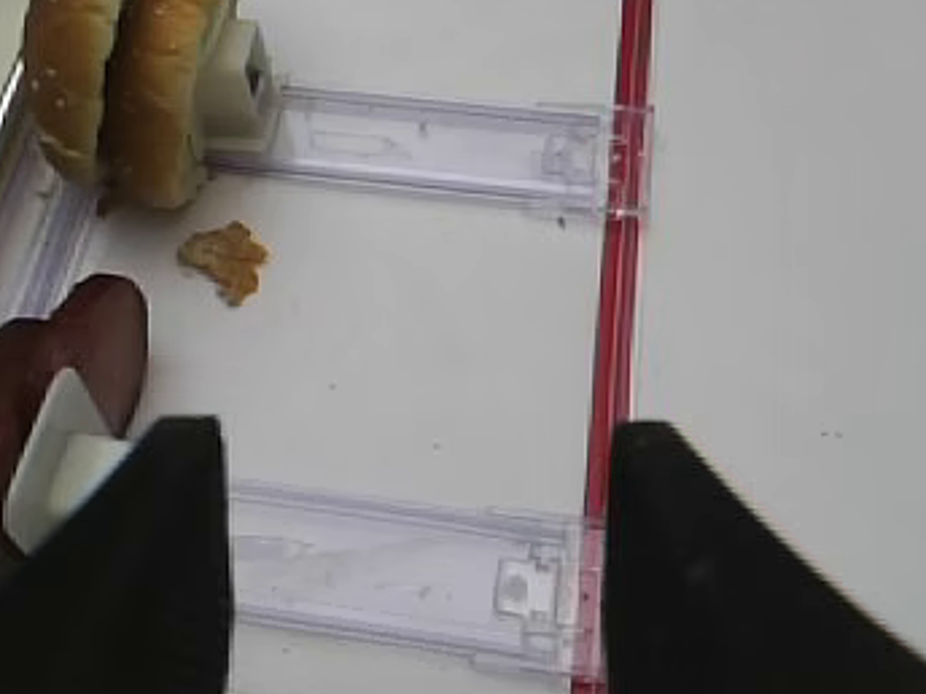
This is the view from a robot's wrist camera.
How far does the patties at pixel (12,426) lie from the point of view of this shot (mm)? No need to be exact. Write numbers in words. two hundred ninety-eight millimetres
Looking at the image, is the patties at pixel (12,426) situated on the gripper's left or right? left
